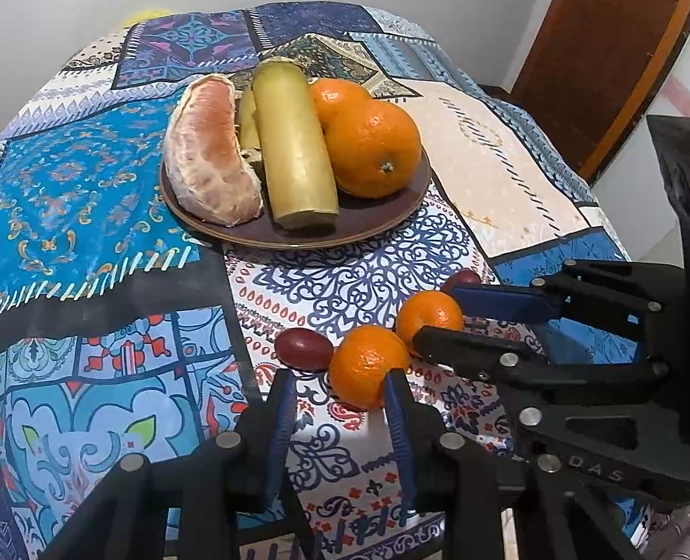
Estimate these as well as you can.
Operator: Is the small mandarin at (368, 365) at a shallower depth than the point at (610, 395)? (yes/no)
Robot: no
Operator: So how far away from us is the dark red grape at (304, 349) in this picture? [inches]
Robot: roughly 5.9 inches
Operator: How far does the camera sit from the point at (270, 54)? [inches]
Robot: roughly 14.1 inches
